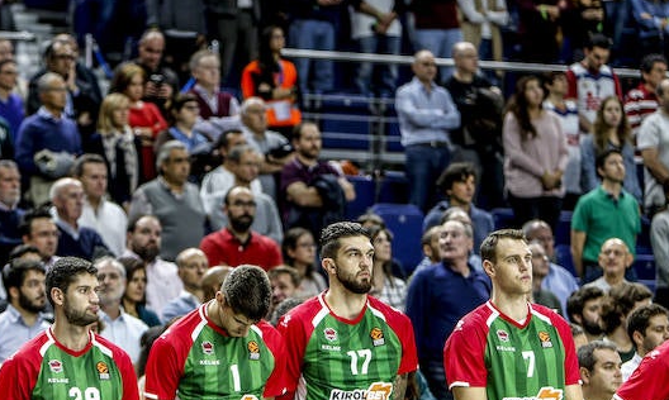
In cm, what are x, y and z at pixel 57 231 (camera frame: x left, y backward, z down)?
(180, -2265, 20)

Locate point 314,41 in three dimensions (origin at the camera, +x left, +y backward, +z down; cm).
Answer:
(17, -3087, -141)

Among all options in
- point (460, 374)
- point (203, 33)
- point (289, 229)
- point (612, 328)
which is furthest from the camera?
point (203, 33)

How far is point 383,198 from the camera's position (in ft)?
95.0

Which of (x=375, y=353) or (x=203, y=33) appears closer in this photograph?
(x=375, y=353)

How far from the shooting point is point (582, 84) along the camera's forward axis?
97.7 feet

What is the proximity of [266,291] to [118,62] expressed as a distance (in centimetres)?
1613

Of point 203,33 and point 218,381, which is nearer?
point 218,381

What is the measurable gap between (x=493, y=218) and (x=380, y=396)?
11.3 meters

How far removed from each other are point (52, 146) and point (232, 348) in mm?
9382

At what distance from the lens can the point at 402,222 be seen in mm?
26943

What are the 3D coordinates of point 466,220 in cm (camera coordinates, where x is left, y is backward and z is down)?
(-86, -2265, 14)

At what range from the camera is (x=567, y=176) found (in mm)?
28748

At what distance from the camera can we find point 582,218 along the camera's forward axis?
26334 millimetres

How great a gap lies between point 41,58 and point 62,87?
6.96 meters

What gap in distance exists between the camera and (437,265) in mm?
21596

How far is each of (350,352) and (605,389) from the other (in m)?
2.38

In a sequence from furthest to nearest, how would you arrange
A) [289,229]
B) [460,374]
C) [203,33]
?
[203,33], [289,229], [460,374]

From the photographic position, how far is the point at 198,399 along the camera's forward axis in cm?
1601

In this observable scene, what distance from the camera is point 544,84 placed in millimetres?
31464

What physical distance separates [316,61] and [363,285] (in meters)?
14.7

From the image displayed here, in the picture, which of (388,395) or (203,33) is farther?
(203,33)

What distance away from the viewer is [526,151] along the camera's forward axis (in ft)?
90.2
